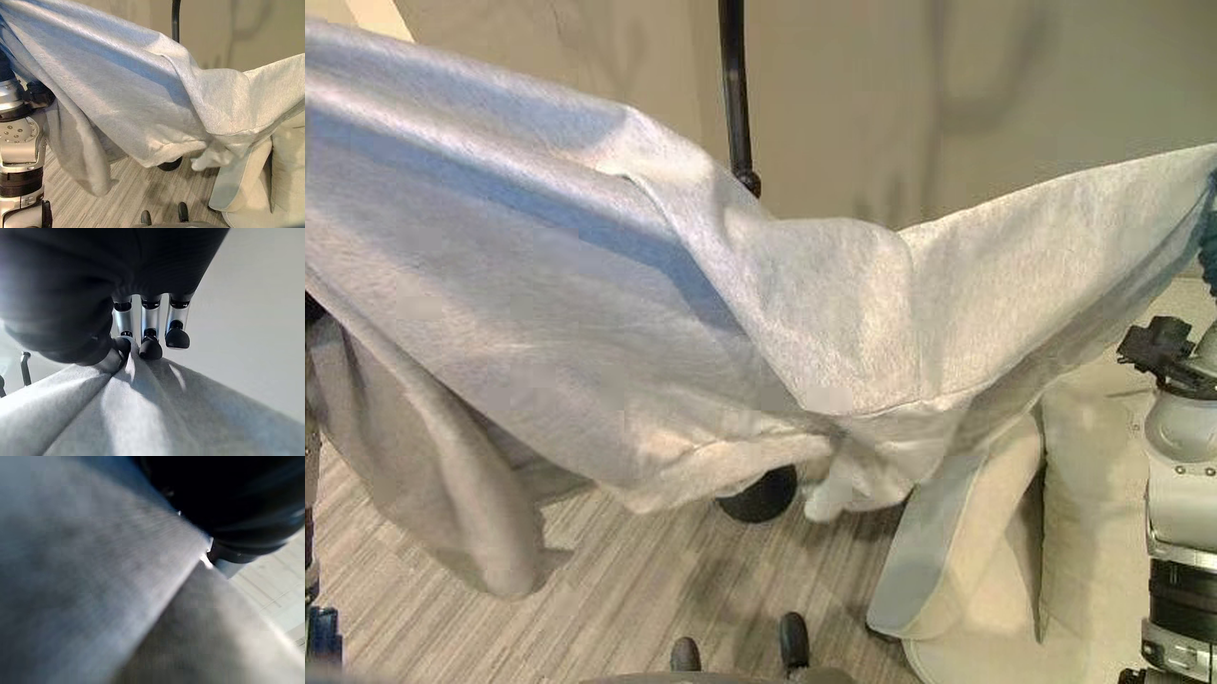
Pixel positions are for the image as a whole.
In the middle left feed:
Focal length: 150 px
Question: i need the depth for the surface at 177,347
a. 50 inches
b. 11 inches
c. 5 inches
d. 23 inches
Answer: c. 5 inches

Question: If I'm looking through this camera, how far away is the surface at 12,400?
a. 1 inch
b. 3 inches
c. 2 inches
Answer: b. 3 inches

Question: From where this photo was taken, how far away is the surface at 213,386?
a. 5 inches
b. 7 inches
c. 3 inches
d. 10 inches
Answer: c. 3 inches

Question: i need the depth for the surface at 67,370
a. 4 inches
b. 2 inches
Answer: a. 4 inches

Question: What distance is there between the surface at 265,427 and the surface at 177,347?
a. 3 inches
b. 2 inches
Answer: a. 3 inches

